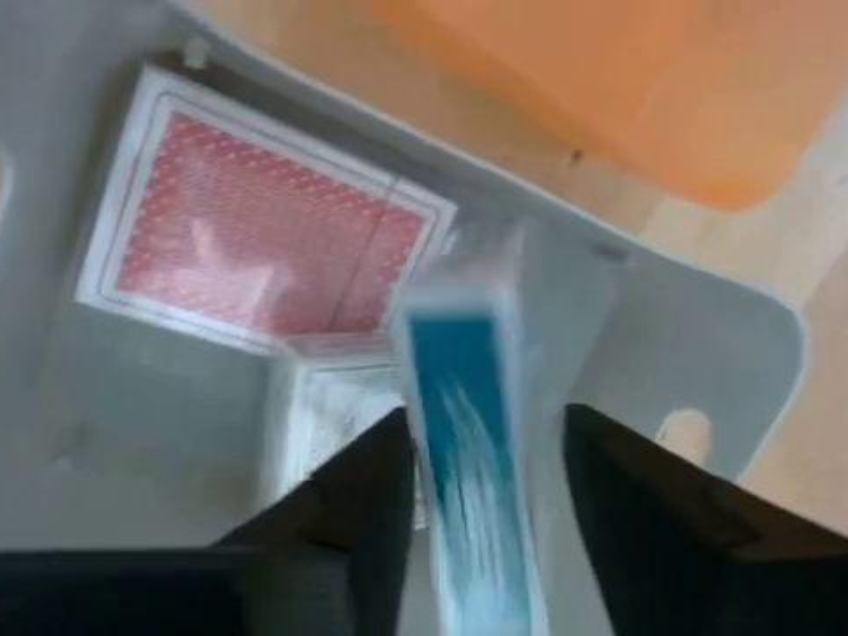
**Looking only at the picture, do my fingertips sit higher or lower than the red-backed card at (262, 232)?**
lower

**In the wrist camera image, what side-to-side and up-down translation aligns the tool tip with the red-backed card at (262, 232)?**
left by 5.8cm; up by 2.5cm

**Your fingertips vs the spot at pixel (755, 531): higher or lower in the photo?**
higher

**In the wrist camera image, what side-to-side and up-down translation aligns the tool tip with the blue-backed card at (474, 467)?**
left by 0.3cm; down by 0.0cm

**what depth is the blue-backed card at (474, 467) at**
~9.6cm

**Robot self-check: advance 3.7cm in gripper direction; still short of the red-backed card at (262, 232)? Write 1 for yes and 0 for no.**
1

